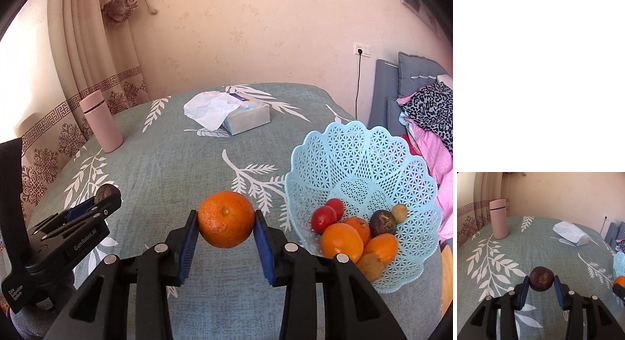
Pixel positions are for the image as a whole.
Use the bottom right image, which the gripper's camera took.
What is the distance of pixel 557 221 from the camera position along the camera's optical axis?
435 millimetres

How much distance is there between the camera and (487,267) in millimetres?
183

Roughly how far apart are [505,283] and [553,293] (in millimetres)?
109

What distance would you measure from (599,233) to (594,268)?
0.398 meters

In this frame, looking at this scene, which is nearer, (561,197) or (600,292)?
(600,292)

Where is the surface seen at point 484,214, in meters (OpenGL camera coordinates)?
(-0.387, 0.281, -0.384)

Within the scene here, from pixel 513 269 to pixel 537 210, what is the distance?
0.936 metres

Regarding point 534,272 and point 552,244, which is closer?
point 534,272

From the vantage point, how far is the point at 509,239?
0.288 m

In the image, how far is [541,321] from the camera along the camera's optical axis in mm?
111

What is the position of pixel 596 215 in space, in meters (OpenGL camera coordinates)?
(0.871, 0.643, -0.915)

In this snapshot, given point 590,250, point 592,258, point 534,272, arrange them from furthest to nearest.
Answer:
point 590,250
point 592,258
point 534,272

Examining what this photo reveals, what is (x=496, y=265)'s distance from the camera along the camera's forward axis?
0.630ft

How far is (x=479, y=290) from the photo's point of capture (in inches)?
5.17

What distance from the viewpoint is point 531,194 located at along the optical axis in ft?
2.469

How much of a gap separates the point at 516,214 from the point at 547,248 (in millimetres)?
900

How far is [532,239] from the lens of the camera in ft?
0.984

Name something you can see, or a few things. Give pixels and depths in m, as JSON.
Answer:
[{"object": "teal tablecloth", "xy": [519, 254], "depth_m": 0.232}, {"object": "pink flask", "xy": [498, 219], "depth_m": 0.242}, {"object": "dark brown wrinkled fruit", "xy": [541, 280], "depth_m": 0.111}]
